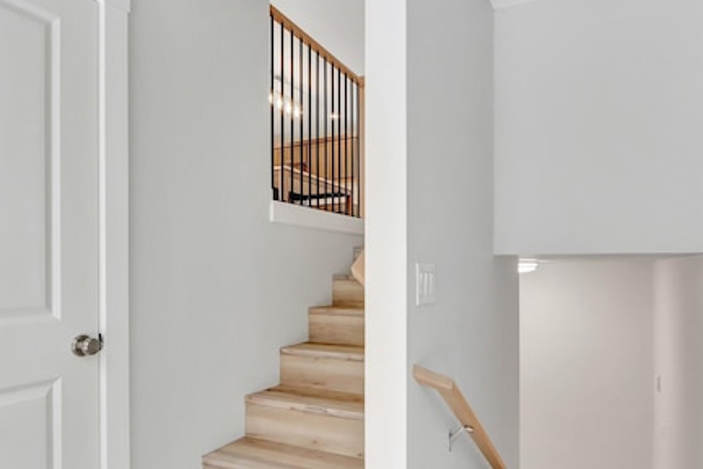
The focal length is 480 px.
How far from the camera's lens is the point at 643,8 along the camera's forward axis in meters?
1.99

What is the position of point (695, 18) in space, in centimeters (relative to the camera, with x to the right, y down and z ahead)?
(130, -81, 189)

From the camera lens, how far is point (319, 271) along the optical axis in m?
2.95

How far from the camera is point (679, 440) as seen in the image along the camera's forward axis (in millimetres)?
2718

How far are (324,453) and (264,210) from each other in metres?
1.23

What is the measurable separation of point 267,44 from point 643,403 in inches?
177

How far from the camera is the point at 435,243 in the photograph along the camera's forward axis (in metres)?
1.42

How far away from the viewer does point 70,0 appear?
1581 millimetres

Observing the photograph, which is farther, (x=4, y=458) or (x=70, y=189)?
(x=70, y=189)

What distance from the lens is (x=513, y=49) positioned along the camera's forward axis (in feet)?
7.29

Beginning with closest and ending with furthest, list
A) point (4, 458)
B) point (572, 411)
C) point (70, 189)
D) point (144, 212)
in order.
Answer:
1. point (4, 458)
2. point (70, 189)
3. point (144, 212)
4. point (572, 411)

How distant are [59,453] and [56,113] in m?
1.06

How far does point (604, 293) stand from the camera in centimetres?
464

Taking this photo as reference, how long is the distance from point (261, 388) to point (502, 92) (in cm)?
183

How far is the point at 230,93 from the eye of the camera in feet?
7.59

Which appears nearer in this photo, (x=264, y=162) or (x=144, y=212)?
(x=144, y=212)

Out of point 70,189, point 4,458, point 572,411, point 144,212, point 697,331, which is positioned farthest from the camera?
point 572,411

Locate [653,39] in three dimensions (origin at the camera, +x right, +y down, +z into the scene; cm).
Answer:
(119, -76, 196)

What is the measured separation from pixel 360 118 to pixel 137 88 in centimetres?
291

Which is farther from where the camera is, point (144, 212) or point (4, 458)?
point (144, 212)

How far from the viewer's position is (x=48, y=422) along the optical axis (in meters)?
1.43

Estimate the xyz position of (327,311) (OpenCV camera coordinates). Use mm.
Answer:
(-138, 457, 2758)

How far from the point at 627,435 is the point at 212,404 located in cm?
423
